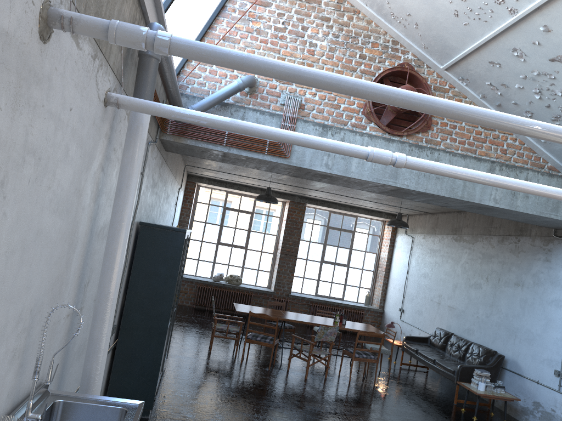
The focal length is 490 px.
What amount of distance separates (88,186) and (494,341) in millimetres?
8904

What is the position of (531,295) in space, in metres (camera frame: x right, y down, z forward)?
(4.56, 1.54, 8.85)

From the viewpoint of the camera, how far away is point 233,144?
660cm

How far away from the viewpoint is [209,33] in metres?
6.74

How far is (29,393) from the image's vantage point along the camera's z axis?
2851 mm

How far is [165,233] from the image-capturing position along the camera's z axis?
5.92 m

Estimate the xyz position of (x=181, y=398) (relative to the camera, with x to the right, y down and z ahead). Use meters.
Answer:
(-1.37, 2.58, 6.69)

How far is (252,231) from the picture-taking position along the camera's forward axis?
620 inches

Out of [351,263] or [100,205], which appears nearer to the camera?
[100,205]

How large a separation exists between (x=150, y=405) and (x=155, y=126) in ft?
11.0

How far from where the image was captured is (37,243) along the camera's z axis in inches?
97.8

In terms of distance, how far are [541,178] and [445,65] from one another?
2266mm

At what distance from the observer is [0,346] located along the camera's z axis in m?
2.25

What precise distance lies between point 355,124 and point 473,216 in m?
5.64

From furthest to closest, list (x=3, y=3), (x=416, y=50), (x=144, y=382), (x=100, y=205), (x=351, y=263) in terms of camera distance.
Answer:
1. (x=351, y=263)
2. (x=416, y=50)
3. (x=144, y=382)
4. (x=100, y=205)
5. (x=3, y=3)

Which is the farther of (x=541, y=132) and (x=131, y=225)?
(x=131, y=225)

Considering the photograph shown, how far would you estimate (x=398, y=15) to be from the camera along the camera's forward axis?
21.9 ft

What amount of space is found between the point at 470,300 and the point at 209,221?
8224mm

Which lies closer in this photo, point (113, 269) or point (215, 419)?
point (113, 269)

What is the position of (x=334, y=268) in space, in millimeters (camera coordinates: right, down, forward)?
(1770, 1916, 16102)

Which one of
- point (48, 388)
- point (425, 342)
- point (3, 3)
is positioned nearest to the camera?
point (3, 3)

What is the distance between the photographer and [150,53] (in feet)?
11.7

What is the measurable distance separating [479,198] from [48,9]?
6460 millimetres
